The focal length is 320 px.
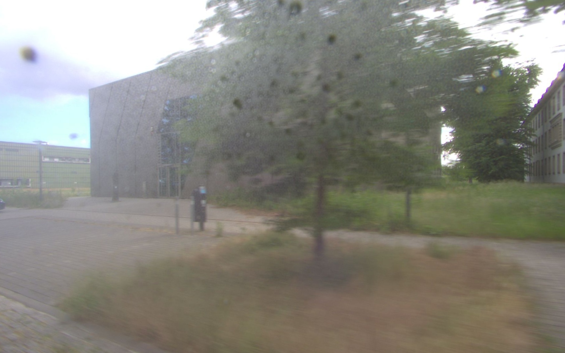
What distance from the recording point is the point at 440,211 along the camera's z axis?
11025 millimetres

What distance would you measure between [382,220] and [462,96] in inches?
256

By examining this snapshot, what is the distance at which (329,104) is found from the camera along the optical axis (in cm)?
517

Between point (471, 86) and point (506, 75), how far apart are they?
364 millimetres

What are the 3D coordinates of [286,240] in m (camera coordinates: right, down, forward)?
(0.09, 1.43, 7.54)

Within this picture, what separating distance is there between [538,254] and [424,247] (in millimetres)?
2046

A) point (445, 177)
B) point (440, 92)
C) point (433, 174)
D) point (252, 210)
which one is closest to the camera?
point (440, 92)

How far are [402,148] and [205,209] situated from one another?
6.33 m

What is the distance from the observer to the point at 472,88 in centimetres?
332

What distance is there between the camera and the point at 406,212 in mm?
10291

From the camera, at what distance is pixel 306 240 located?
24.5 feet

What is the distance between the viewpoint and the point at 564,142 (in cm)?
3594

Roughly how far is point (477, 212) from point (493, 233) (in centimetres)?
207

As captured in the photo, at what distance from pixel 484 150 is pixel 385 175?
44.1 meters

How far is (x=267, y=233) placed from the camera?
8064 millimetres

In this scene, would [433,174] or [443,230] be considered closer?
[433,174]

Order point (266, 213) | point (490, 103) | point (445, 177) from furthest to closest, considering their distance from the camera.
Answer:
1. point (266, 213)
2. point (445, 177)
3. point (490, 103)

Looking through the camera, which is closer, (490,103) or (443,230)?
(490,103)

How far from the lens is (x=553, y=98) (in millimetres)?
41279

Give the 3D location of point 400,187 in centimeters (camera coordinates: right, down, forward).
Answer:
(199, 19, 555)

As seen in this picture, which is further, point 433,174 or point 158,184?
point 158,184

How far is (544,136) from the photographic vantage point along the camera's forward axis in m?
46.8

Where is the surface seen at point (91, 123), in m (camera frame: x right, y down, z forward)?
(-18.29, -4.86, 30.71)
